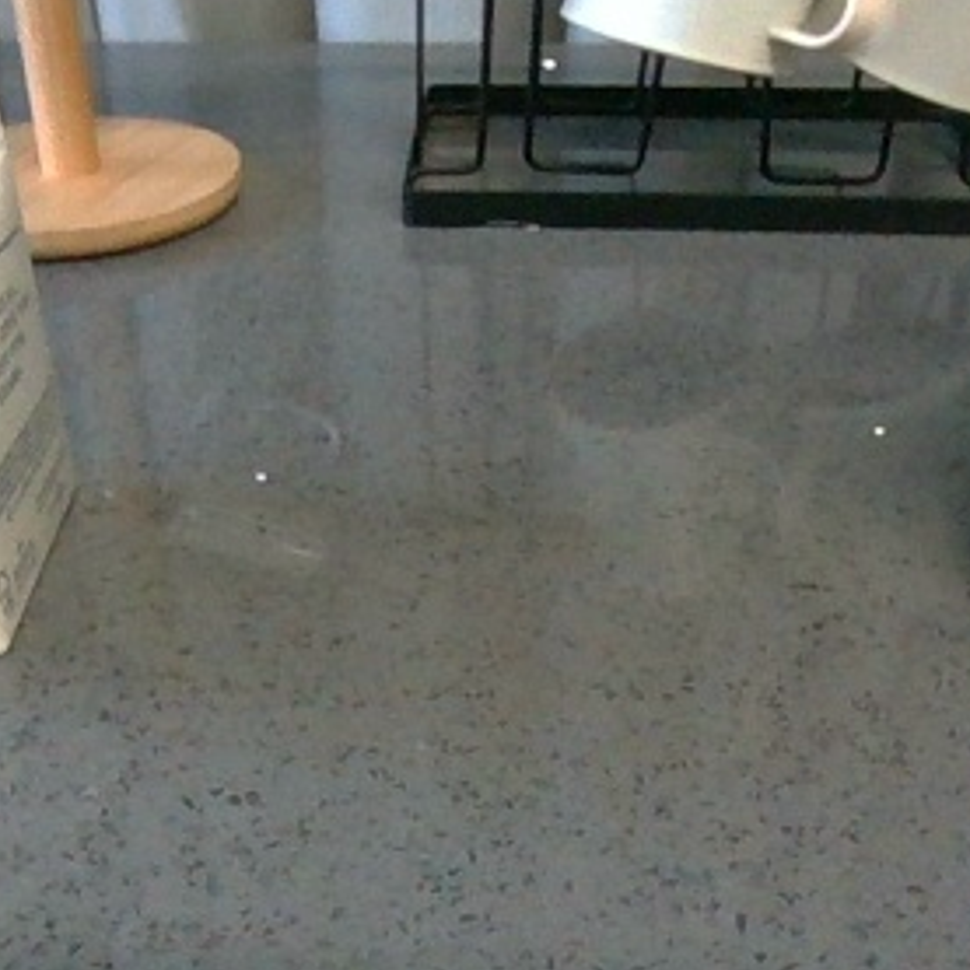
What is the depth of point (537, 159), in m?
0.516
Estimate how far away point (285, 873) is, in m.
0.248
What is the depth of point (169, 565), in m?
0.330
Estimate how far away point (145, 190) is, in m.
0.505
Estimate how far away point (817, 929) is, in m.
0.237
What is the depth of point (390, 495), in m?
0.355
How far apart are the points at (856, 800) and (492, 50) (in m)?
0.344
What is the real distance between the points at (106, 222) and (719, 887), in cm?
33.7
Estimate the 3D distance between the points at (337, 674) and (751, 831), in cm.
9.2
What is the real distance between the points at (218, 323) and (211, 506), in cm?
10.4
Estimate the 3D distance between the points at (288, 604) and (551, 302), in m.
0.191
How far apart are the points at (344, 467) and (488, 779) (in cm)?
12.0
